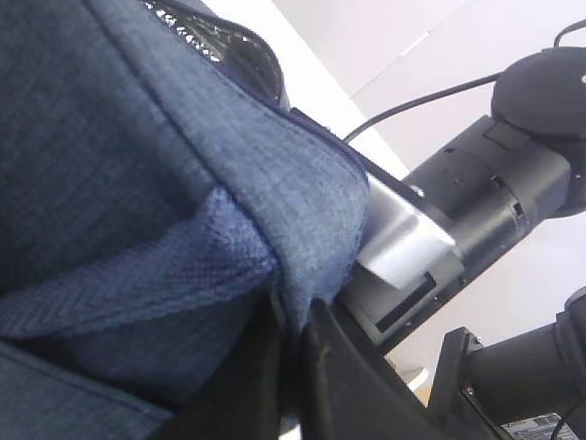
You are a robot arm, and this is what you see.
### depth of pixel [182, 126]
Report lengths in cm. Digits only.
9.5

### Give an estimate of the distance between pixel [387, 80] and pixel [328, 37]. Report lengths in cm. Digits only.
15.8

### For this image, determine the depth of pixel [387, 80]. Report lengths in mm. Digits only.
1064

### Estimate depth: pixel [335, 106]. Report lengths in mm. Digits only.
671

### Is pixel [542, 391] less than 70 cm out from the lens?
Yes

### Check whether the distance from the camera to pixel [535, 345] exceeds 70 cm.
No

